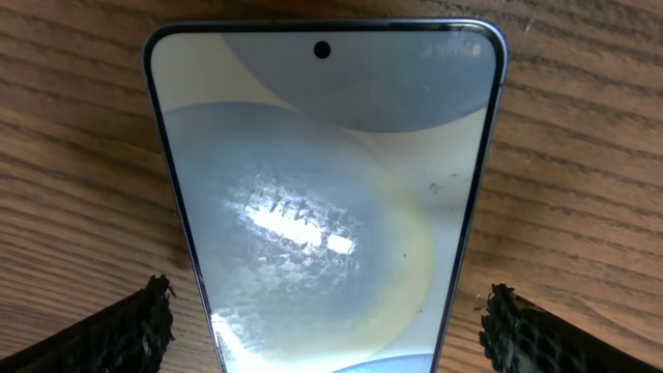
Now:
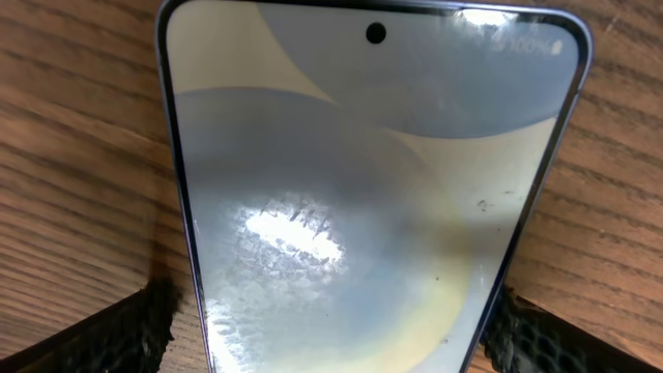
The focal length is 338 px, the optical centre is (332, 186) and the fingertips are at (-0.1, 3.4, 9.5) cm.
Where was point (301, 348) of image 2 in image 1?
[294, 324]
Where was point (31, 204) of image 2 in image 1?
[51, 212]
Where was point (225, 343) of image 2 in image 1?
[227, 324]
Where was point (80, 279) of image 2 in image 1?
[97, 275]
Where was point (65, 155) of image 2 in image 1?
[77, 169]
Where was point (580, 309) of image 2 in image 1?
[544, 277]
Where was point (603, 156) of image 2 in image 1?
[543, 138]
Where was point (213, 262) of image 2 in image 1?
[208, 253]
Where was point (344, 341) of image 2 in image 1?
[330, 316]
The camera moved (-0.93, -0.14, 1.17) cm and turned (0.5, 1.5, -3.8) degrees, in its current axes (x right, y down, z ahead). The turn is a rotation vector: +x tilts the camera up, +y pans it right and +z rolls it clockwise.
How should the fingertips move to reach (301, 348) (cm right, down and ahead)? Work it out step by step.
Match in image 1: (294, 324)
Lens distortion: small
Corrected for the turn = (294, 324) rotated by (-0.5, -1.5, 3.8) degrees = (276, 325)
Shift in x = 276 - 301 = -25 px
Pixels from centre = 276 - 332 = -56 px
Depth = (focal length * move right - pixels from centre * move ahead) / shift = (338 * (-0.93) - (-56) * 1.17) / (-25) = (-314.34 - (-65.52)) / (-25) = -248.82 / (-25) = 10.0 cm
Right of the camera = (x - centre x) * depth / focal length = (301 - 332) * 10.0 / 338 = -0.9 cm
Down from the camera = (y - centre y) * depth / focal length = (348 - 186) * 10.0 / 338 = 4.8 cm
Offset = (right, down, depth) - fingertips = (-0.9, 4.8, 10.0) - (-0.1, 3.4, 9.5) = (-0.8, 1.4, 0.5) cm
Would the fingertips close on that exact spot? maybe
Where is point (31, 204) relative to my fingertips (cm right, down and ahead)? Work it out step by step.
Match in image 1: (51, 212)
Lens distortion: small
Corrected for the turn = (51, 212) rotated by (-0.5, -1.5, 3.8) degrees = (34, 196)
Shift in y = 196 - 204 = -8 px, too small to triangulate
Depth: about 8.2 cm
Right of the camera = (x - centre x) * depth / focal length = (31 - 332) * 8.2 / 338 = -7.3 cm
Down from the camera = (y - centre y) * depth / focal length = (204 - 186) * 8.2 / 338 = 0.4 cm
Offset = (right, down, depth) - fingertips = (-7.3, 0.4, 8.2) - (-0.1, 3.4, 9.5) = (-7.2, -3.0, -1.3) cm
Would the fingertips close on that exact spot? no
